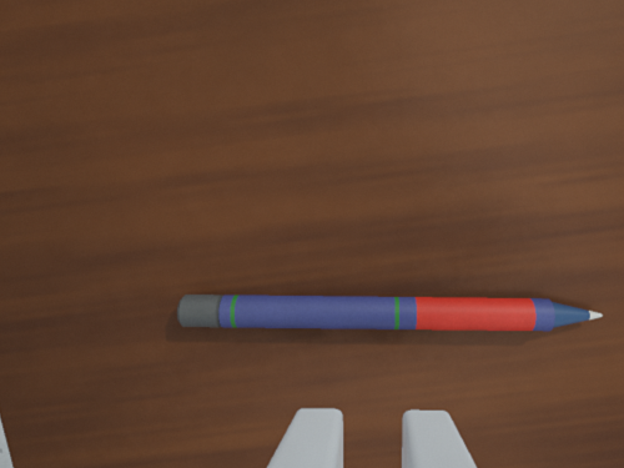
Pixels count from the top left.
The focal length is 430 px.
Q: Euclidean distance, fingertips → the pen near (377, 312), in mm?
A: 43 millimeters
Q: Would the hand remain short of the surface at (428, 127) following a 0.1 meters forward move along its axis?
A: No
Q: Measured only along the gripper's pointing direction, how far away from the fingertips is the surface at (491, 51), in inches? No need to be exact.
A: 2 inches
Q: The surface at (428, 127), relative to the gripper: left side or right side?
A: Right
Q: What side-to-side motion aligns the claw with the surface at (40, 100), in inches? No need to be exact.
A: 4 inches left
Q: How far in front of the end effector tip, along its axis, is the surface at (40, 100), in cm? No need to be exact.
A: 5 centimeters
